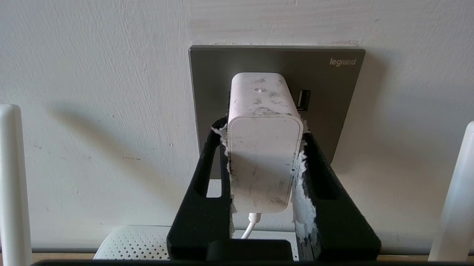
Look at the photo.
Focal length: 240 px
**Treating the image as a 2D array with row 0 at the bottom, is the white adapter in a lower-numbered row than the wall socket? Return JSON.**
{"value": "yes"}

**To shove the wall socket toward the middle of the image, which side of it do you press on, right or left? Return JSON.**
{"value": "right"}

